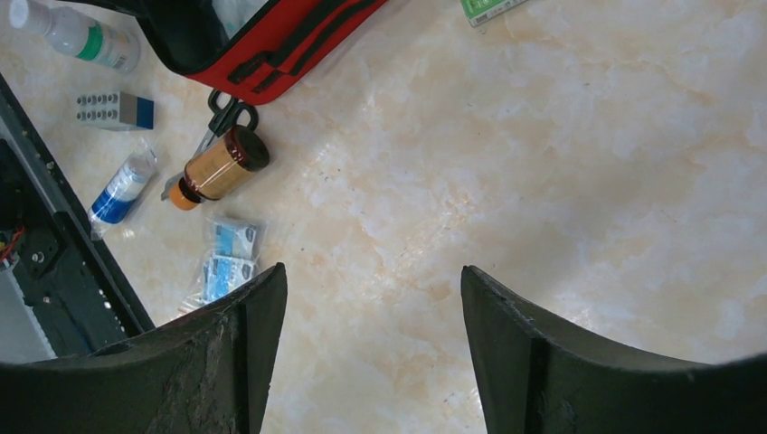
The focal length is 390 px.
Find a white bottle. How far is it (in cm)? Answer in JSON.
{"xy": [78, 36], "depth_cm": 37.9}
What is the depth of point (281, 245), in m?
0.37
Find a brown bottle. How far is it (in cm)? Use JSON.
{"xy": [224, 166], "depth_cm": 34.0}
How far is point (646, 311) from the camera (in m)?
0.26
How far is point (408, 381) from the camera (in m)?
0.32
